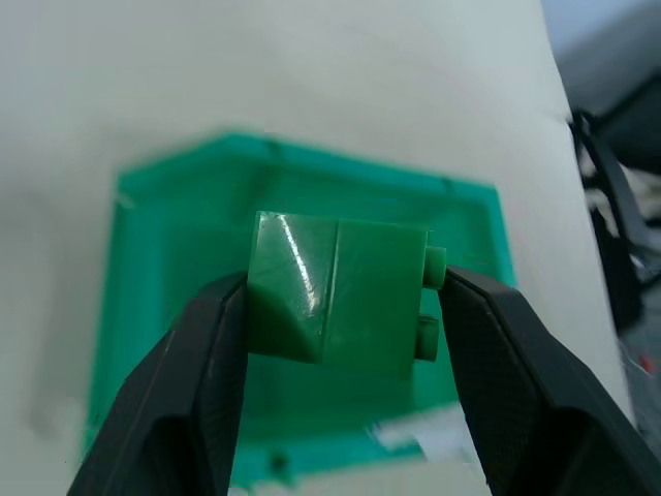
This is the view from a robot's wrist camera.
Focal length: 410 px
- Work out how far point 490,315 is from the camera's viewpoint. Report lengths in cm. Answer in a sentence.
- The depth of point 490,315 is 7.3 cm.
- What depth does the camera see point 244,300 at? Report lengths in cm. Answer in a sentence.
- Along the camera's viewing axis, point 244,300 is 8.9 cm out.
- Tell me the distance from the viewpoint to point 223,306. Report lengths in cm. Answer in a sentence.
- Relative to the camera, point 223,306 sits at a depth of 7.6 cm.
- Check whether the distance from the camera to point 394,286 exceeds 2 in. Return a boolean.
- true
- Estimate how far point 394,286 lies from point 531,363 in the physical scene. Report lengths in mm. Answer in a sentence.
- Between point 531,363 and point 394,286, the distance is 33 mm.
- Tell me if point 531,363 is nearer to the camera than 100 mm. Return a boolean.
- true
